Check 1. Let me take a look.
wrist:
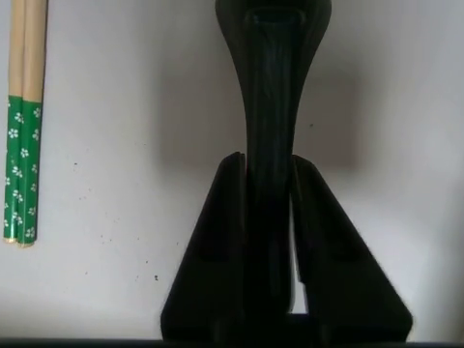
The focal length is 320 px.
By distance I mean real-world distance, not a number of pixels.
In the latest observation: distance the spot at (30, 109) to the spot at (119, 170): 50mm
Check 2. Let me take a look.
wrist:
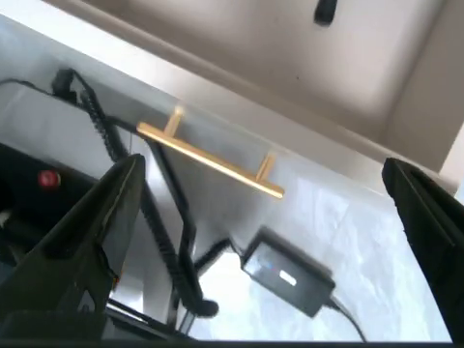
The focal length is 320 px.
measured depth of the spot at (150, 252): 539mm
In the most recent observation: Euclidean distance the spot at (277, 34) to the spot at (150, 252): 392mm
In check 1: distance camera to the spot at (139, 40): 150mm
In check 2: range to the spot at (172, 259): 539mm
